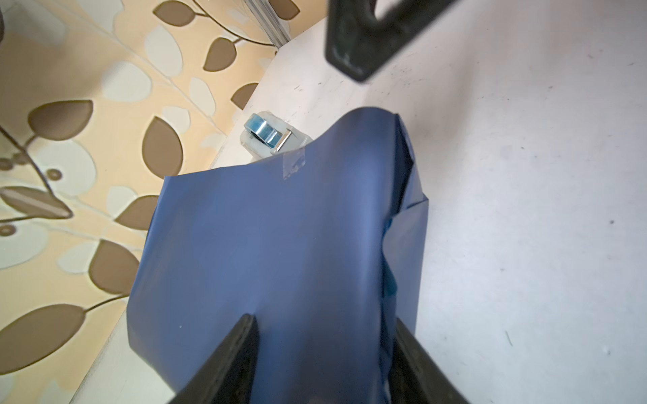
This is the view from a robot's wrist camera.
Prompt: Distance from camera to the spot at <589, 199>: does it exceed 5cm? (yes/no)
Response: yes

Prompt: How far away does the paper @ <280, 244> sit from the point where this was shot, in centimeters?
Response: ~11.6cm

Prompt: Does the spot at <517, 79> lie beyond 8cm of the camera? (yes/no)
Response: yes

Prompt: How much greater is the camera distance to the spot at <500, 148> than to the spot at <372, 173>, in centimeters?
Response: ~5.1cm

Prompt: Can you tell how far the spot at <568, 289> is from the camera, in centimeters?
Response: ~10.2cm

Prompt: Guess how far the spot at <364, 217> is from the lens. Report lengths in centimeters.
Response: ~9.1cm

